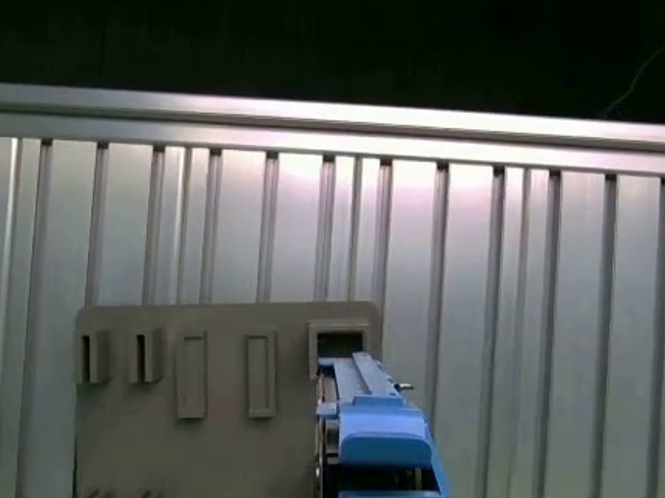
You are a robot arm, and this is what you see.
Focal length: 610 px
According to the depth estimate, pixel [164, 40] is 49 in from the camera.
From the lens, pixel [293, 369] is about 16 in away.
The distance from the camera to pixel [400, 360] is 16 in.
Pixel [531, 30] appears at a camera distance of 49 in.
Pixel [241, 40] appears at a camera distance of 49 in.
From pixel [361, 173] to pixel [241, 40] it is 36 in.
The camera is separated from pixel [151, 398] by 16 in.
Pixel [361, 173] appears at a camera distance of 17 in.
